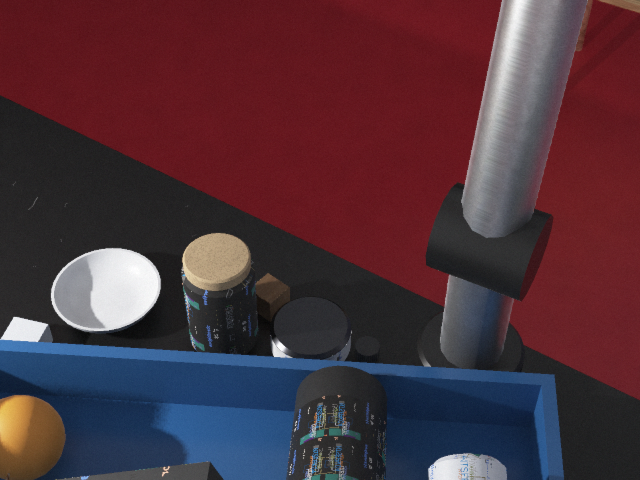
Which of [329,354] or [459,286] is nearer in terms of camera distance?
[459,286]

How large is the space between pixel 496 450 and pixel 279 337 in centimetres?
24.5

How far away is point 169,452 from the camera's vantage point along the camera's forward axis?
103.1 cm

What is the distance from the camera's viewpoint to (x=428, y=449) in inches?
40.70

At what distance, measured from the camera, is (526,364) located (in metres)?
1.108

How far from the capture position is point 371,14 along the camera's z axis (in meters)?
3.130

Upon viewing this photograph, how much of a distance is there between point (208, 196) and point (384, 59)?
1791 millimetres

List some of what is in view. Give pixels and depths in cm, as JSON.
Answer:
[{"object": "cube", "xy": [271, 295], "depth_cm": 113.0}, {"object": "can", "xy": [311, 330], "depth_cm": 109.4}]

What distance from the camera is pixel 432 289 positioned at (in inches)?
94.42

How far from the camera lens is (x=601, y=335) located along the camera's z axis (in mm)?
2309

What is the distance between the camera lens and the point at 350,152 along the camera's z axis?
2714 millimetres

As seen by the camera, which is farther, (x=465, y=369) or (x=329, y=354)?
(x=329, y=354)

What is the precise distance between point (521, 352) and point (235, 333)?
0.958 ft

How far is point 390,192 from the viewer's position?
2614 millimetres

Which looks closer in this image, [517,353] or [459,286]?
[459,286]

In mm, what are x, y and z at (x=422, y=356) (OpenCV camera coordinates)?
(104, 119, 1073)

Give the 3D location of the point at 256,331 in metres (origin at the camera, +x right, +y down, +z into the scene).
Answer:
(-0.067, 0.096, 1.110)

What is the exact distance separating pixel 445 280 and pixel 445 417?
1.379 metres
